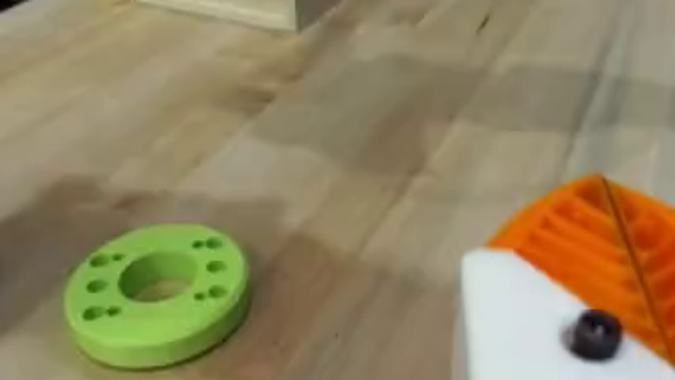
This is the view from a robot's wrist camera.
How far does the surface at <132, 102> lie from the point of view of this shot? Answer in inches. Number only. 22.6
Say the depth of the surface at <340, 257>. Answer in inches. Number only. 16.6
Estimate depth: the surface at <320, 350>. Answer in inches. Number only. 14.5
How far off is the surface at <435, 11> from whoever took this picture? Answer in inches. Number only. 27.6
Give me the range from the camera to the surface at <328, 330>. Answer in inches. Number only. 14.9
